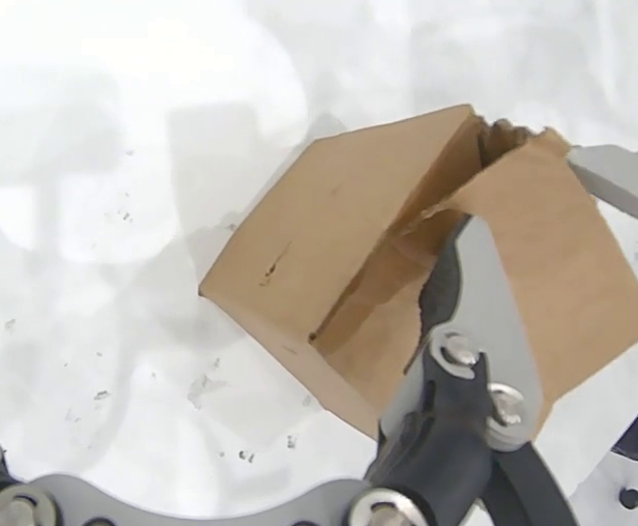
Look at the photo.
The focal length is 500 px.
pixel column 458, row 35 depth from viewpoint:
25.0 centimeters
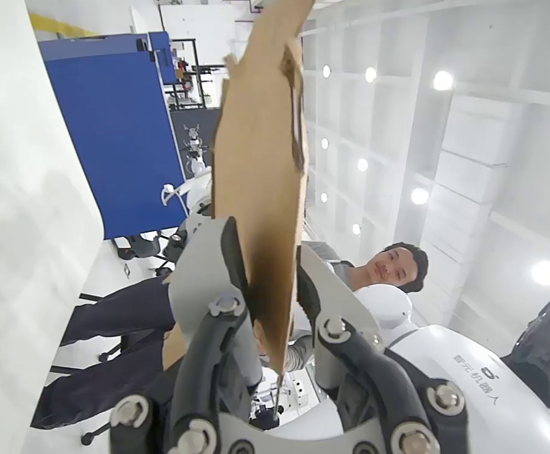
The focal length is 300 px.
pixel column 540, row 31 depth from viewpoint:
385.3 centimeters
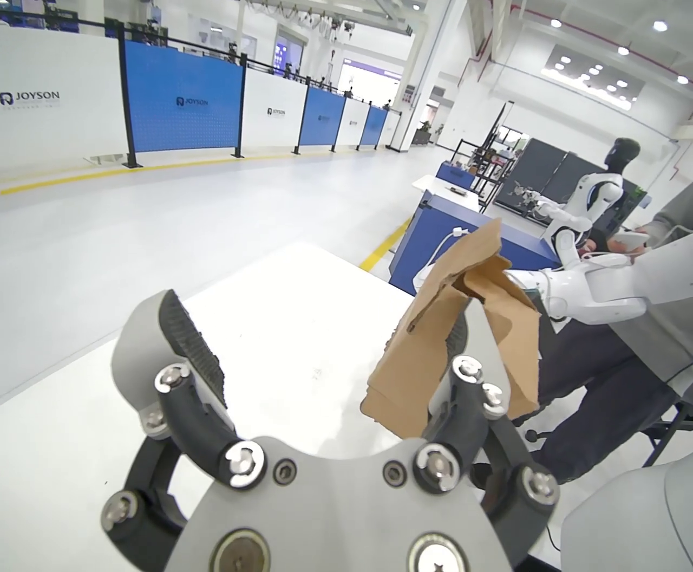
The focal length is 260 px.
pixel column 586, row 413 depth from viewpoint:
78.5 centimeters
